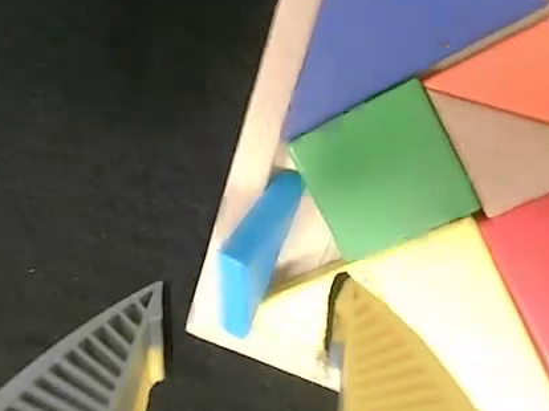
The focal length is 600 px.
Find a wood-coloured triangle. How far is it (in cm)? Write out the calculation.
Location: (515, 153)
Opposite edges: (510, 209), (535, 121)
Size in the image = sqrt((535 - 510)^2 + (209 - 121)^2) = 91 px
Physical size: about 2.1 cm
Distance from the camera = focal length * physical size / size in the image = 600 * 2.1 / 91 = 13.8 cm
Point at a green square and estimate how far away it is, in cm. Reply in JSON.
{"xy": [385, 169], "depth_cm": 14.9}
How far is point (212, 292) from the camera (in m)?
0.169
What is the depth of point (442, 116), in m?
0.143
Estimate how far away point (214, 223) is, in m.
0.169
